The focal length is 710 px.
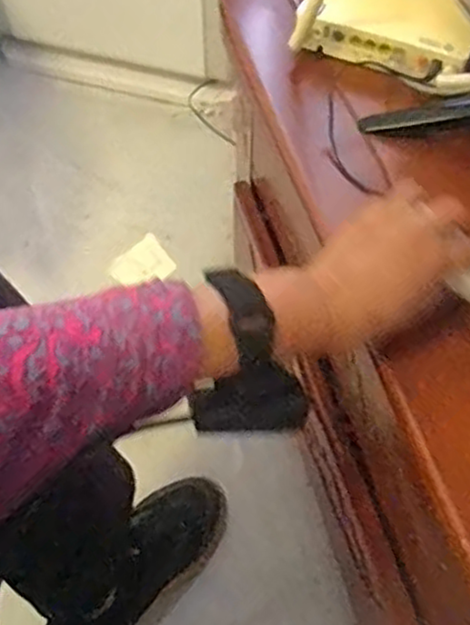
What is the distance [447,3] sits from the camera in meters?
0.655

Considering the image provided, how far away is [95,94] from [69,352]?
43.58 inches

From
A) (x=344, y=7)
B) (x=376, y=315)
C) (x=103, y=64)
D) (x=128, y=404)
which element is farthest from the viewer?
(x=103, y=64)

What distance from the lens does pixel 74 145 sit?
1287 mm

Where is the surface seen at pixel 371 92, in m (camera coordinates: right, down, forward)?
(0.138, -0.222, 0.707)

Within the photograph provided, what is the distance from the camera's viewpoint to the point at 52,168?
4.131 ft

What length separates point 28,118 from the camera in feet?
4.371

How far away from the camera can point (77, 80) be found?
137.8cm

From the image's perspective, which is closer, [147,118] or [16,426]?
[16,426]

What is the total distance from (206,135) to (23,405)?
0.990 meters

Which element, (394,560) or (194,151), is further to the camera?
(194,151)

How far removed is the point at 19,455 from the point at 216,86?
1062mm

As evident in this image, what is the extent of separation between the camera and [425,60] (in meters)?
0.637

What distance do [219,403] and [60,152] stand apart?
3.199 feet

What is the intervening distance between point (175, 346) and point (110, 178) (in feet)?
2.923

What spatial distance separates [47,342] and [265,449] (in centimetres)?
61.9

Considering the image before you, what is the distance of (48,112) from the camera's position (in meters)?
1.339

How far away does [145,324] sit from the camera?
0.373 meters

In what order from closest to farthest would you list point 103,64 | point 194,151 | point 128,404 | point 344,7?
1. point 128,404
2. point 344,7
3. point 194,151
4. point 103,64

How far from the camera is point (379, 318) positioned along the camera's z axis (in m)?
0.451

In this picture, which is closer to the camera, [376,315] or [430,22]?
[376,315]

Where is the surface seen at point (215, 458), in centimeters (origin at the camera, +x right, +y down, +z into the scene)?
(-2.4, 18.1, 89.0)

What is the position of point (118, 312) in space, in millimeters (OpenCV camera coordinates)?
(-60, 0, 373)
